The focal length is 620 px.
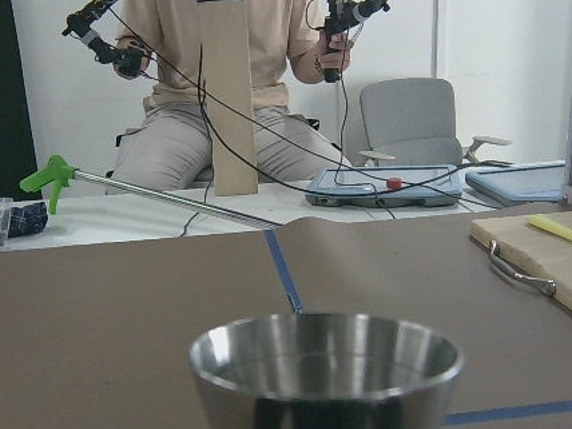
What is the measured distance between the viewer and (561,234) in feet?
2.00

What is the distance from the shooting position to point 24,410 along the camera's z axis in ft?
1.28

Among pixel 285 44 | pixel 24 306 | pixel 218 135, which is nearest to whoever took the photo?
pixel 24 306

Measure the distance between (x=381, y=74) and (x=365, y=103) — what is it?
0.881ft

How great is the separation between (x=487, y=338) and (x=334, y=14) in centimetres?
106.7

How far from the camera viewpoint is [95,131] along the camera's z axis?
250.3cm

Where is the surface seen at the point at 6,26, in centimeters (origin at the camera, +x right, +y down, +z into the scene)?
(-103.1, -69.4, 228.0)

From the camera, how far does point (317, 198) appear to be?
4.010ft

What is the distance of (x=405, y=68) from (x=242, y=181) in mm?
1579

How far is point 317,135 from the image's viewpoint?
160.1 cm

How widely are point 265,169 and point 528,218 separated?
1014mm

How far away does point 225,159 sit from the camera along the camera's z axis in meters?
1.31

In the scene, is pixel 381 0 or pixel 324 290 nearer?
pixel 324 290

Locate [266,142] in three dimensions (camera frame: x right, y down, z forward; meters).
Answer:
(-0.051, -0.189, 1.632)

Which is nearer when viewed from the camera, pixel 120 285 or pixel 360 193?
pixel 120 285

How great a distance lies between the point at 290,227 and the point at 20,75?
77.27 inches

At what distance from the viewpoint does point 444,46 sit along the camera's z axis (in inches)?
105.57

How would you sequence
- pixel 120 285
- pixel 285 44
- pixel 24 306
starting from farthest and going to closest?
pixel 285 44
pixel 120 285
pixel 24 306

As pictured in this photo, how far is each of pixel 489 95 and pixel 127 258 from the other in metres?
2.44

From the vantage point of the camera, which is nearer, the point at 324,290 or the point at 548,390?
the point at 548,390

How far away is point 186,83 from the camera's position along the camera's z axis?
1719 millimetres

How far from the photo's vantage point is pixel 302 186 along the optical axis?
1.36 meters

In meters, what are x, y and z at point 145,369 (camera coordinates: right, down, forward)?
(-0.100, 0.110, 0.436)
